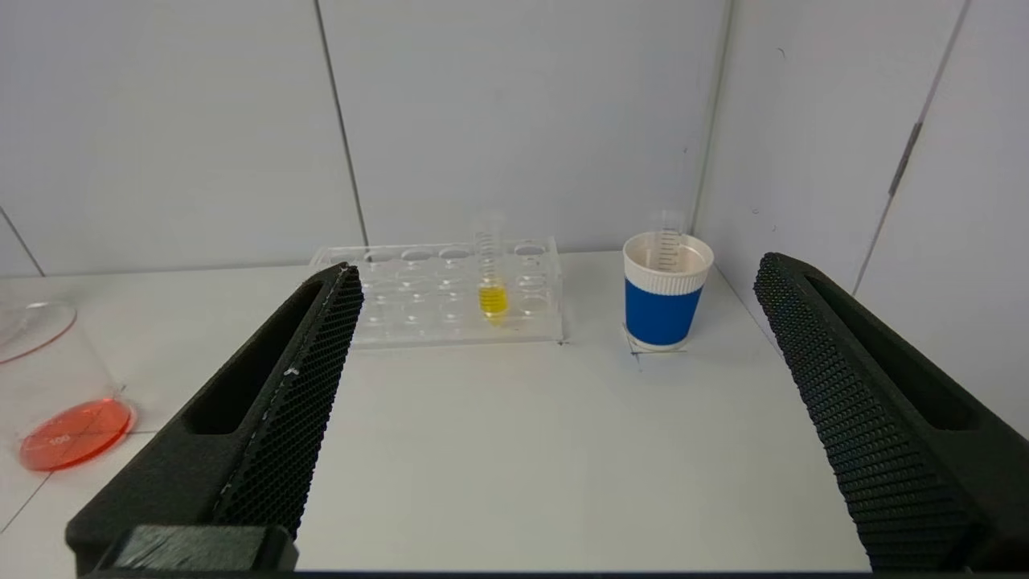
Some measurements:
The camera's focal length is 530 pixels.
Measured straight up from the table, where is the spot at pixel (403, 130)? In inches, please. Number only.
6.1

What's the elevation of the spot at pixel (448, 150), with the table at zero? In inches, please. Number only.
5.1

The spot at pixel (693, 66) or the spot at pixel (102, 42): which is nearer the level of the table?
spot at pixel (693, 66)

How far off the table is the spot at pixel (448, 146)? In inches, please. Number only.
5.3

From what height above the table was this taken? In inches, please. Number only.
12.4

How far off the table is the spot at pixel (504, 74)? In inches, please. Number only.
8.2

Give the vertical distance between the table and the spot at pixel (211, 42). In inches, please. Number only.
9.8

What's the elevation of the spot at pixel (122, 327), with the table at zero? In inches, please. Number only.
0.0

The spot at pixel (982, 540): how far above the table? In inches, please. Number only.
10.0

